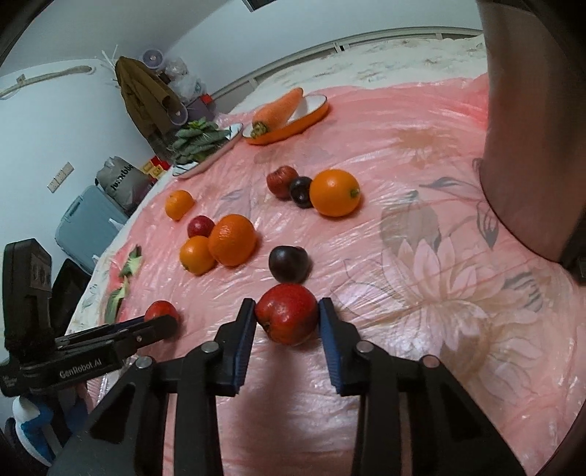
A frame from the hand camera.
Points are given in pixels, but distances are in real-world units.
Query: I'd like to know the distance between the point at (368,128) and the point at (160,73). No need to be exact.
Result: 219 cm
Query: From the camera, how far is the point at (206,312)? No need to be exact.
Result: 17 cm
Query: Which has the larger distance to the camera, the point at (411,149) or the point at (259,163)?
Result: the point at (259,163)
Query: I'd like the distance from the camera to the point at (249,228). No need to be exact.
Result: 19 cm
Query: Pick the nearer of the point at (368,128) and the point at (147,313).
Result: the point at (147,313)
Query: How far is the point at (160,73) from me, looking through this camera? No need to be exact.
Result: 134 cm
Query: How far does the point at (147,313) sit from the point at (249,228)? No need to be exact.
Result: 12 cm
Query: Estimate the true distance between the point at (259,163) and the point at (411,149). No need to be exact.
Result: 19 cm
